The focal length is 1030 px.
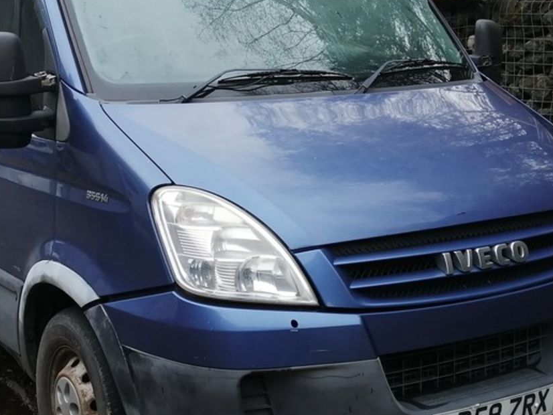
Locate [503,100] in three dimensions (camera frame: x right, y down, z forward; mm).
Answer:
(937, -444, 4339)

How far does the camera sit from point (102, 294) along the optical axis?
11.8ft

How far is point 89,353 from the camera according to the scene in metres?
3.71

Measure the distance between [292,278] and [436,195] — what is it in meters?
0.62

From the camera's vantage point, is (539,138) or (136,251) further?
(539,138)

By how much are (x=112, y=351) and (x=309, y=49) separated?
1.49 meters

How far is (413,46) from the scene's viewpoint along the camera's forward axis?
15.0 feet

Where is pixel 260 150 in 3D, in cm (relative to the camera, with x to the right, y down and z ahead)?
(-6, -19, 353)

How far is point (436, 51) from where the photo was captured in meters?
4.63

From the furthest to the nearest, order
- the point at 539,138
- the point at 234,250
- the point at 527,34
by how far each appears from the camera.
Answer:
the point at 527,34 → the point at 539,138 → the point at 234,250

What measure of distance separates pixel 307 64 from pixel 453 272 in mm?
1149

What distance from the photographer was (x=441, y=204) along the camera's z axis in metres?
3.48

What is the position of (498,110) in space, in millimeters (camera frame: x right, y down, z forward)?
(888, -393, 4212)

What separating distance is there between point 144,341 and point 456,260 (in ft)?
3.46

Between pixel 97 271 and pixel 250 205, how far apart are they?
0.68m

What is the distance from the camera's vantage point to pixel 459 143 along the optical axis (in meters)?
3.83

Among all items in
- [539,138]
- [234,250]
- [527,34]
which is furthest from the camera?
[527,34]

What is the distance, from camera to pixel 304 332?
10.5 ft

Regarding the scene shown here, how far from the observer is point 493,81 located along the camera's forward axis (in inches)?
188

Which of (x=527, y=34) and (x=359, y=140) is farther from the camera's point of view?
(x=527, y=34)

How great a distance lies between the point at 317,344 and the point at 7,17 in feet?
6.96

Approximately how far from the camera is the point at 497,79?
5.13 m
